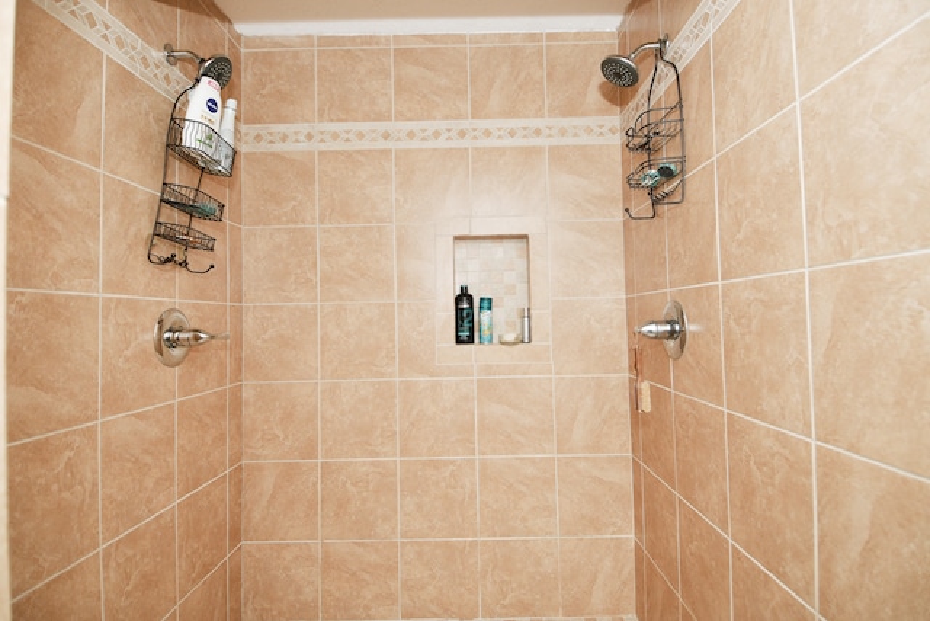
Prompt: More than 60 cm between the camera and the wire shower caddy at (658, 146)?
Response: yes

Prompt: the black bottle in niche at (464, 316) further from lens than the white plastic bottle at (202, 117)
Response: yes

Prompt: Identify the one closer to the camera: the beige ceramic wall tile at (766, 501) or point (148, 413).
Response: From the camera's viewpoint, the closer of the beige ceramic wall tile at (766, 501) and point (148, 413) is the beige ceramic wall tile at (766, 501).

